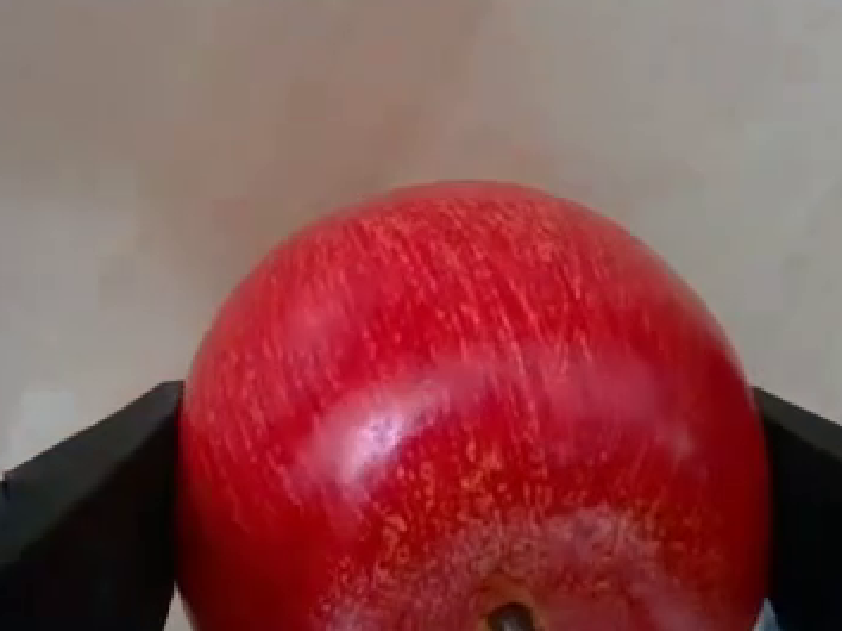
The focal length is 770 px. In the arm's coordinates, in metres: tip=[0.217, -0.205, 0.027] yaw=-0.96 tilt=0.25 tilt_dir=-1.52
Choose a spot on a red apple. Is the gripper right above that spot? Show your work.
Red apple: pixel (474, 453)
Where the gripper would land: (477, 424)
Gap right in the image ≈ -0.010 m
Gap up in the image ≈ 0.018 m, after correcting for the viewing angle (in raw pixels, the point is below the landing spot)
Image right, in the arm's axes = (cos(yaw), sin(yaw)) = (cos(-0.96), sin(-0.96)) = (0.574, -0.819)
Image up, in the arm's axes = (-sin(yaw), cos(yaw)) = (0.819, 0.574)
Move = gap right × image right + gap up × image up = -0.010 × (0.574, -0.819) + 0.018 × (0.819, 0.574) = (0.009, 0.019) m
New position = tip + move = (0.217, -0.205) + (0.009, 0.019) = (0.226, -0.186) m
Distance to move = √(0.009² + 0.019²) = 0.021 m
Lined up (within 0.02 m)? 0.021 ≥ 0.02, so no
